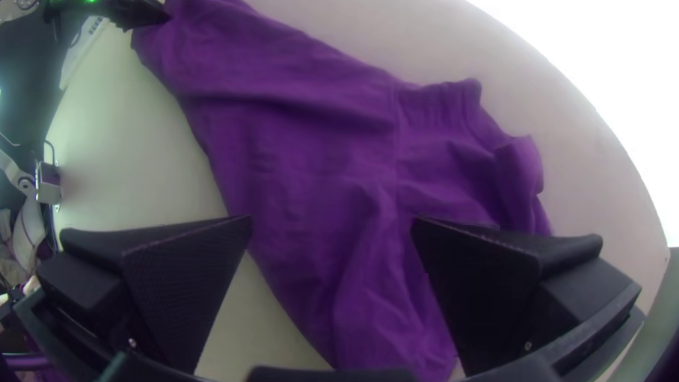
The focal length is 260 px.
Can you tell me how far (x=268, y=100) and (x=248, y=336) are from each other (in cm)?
20.8

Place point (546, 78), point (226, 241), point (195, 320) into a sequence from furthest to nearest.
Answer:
point (546, 78) → point (226, 241) → point (195, 320)

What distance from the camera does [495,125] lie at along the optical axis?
178 mm

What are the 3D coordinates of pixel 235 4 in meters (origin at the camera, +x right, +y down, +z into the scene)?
(-0.108, -0.189, 0.196)

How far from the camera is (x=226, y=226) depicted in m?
0.086

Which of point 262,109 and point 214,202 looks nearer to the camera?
point 262,109

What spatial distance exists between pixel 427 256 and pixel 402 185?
92mm

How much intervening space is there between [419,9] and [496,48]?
90 mm

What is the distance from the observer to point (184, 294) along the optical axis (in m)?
0.061

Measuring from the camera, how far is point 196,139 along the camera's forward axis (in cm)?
21.3

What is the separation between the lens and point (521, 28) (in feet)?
0.614

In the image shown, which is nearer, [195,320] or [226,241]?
[195,320]

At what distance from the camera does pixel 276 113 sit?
18.2cm

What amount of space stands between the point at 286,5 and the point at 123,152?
0.283 metres

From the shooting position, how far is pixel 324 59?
0.603ft

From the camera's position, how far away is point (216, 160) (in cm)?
19.1

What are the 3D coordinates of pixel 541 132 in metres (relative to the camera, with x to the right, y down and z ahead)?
(0.188, -0.046, 0.178)

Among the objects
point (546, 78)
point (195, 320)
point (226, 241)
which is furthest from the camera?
point (546, 78)

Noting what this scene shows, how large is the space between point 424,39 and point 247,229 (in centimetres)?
22.3

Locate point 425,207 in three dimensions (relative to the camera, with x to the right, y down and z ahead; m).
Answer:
(0.058, 0.012, 0.169)

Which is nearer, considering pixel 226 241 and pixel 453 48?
pixel 226 241

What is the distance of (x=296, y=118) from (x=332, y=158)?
4.0 centimetres

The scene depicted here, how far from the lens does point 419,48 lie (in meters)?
0.204
